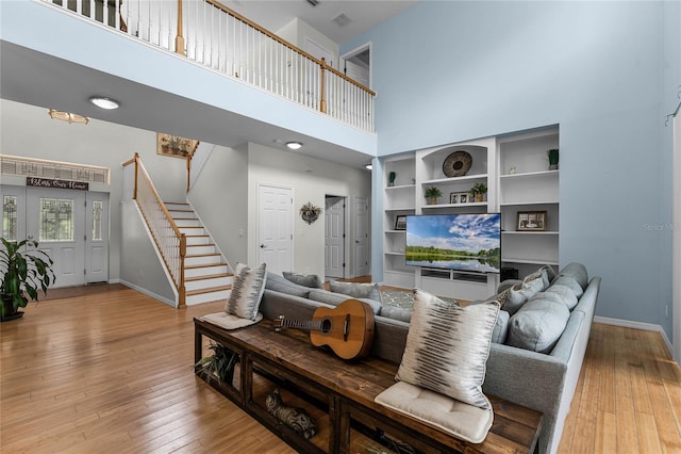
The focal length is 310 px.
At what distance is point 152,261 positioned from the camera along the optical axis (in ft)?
18.5

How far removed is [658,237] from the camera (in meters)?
3.78

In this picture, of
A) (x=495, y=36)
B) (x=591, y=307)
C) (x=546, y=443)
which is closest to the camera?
(x=546, y=443)

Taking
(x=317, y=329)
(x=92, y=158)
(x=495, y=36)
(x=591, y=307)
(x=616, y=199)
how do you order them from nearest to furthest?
(x=317, y=329), (x=591, y=307), (x=616, y=199), (x=495, y=36), (x=92, y=158)

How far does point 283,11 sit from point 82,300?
6.59 meters

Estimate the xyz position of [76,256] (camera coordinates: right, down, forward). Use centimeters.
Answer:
(-572, 63, 669)

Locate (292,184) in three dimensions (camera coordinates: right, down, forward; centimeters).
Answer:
(-100, -87, 640)

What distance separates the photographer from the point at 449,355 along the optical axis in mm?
1374

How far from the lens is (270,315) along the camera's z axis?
2600mm

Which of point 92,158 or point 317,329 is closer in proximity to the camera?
point 317,329

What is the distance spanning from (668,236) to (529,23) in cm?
347

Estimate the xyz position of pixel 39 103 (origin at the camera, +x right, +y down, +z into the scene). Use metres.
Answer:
(-3.72, -1.52, 3.83)

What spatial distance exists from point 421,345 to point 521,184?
4572 millimetres

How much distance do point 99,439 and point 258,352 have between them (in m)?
1.02

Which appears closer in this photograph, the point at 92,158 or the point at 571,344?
the point at 571,344

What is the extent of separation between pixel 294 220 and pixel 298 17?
422 cm

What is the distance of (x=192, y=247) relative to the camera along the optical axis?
20.3ft

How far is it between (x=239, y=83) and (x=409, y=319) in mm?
3816

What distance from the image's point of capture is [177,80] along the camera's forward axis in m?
3.58

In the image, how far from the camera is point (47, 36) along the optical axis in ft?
9.05

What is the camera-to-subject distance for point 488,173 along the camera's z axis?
5.00 meters

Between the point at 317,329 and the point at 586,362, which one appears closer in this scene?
the point at 317,329

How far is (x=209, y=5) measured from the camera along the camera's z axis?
4363 mm
